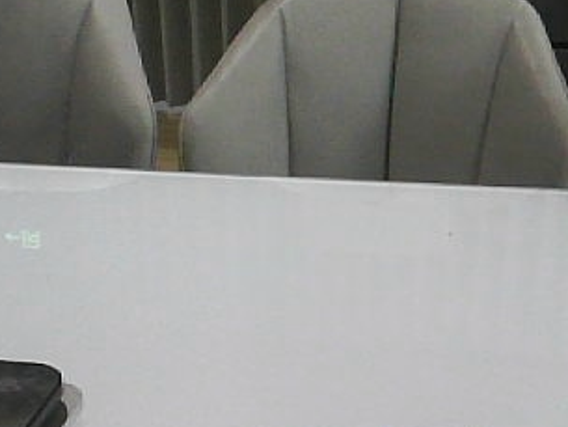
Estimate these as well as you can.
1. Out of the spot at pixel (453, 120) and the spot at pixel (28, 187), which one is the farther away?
the spot at pixel (453, 120)
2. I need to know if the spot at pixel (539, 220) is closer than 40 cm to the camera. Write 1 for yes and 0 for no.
0
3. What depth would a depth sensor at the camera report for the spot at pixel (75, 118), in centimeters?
117.6 cm
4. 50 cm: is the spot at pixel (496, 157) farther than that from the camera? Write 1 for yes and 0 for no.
1
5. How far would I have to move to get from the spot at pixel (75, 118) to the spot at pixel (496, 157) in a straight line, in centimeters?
52.4 cm
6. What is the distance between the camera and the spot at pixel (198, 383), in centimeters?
53.3 cm
